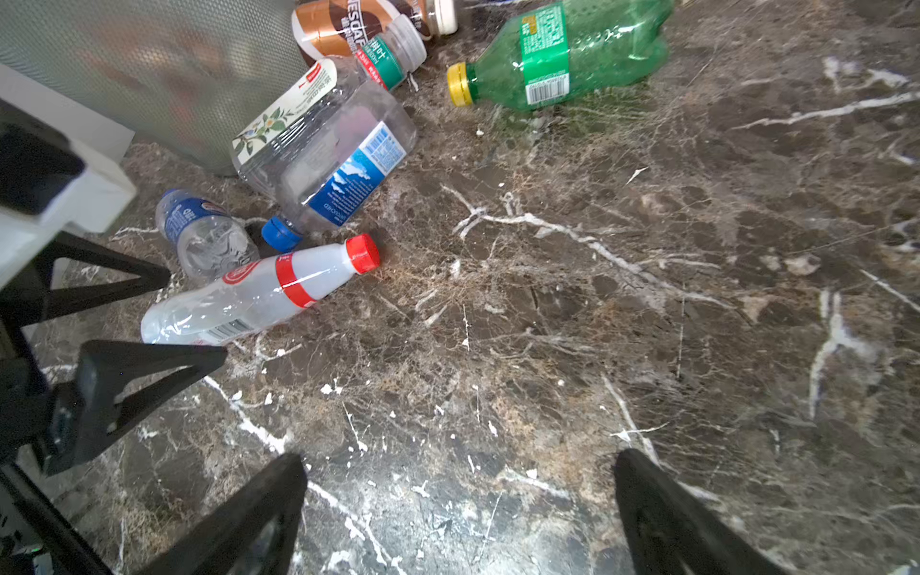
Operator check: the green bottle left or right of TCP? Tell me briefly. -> The green bottle? right.
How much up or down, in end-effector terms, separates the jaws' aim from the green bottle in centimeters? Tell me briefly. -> It's 12.3 centimetres up.
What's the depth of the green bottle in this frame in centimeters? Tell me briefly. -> Maybe 22.4 centimetres.
